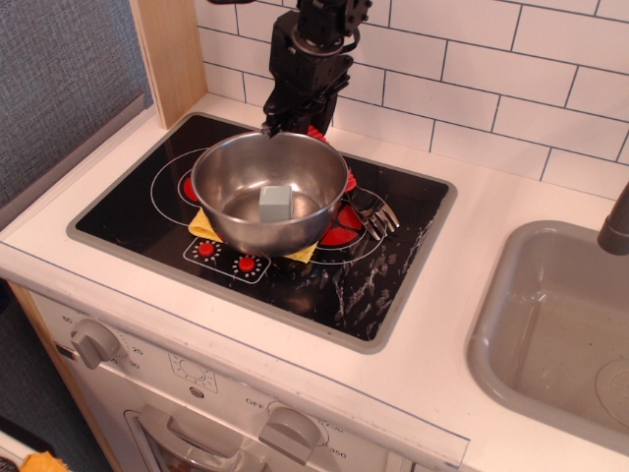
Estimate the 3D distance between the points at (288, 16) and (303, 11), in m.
0.036
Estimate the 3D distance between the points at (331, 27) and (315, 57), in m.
0.026
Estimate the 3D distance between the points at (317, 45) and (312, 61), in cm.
1.3
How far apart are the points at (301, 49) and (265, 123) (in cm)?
6.6
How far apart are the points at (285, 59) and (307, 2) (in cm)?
5.7
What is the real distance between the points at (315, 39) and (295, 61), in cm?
2.9
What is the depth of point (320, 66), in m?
0.460
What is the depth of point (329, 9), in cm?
41.6
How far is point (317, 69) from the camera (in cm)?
46.0
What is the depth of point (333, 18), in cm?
42.1
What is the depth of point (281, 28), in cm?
45.3
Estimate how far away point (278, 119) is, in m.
0.484
